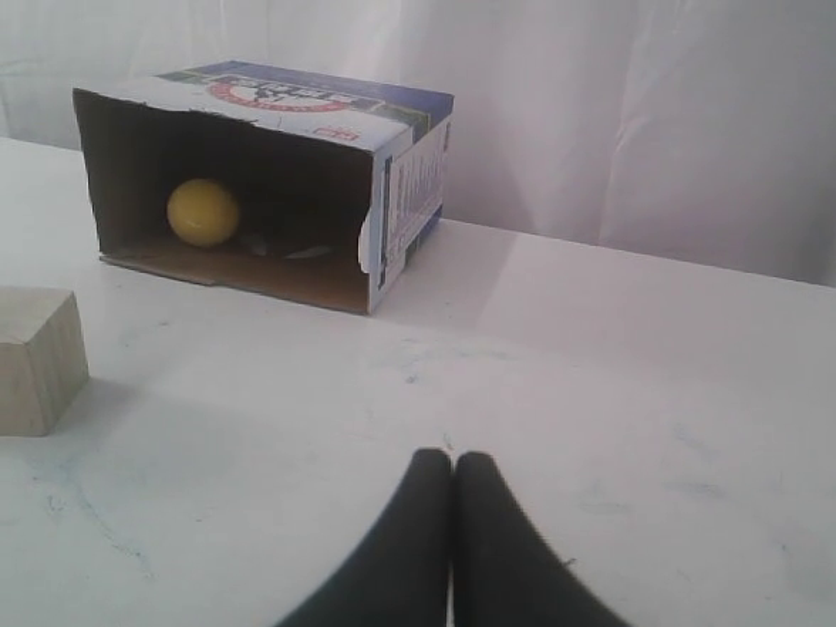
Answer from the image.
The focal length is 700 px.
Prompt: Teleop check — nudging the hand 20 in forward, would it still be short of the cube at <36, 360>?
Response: no

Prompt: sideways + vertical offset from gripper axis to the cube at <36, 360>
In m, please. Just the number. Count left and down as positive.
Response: (0.219, 0.084)

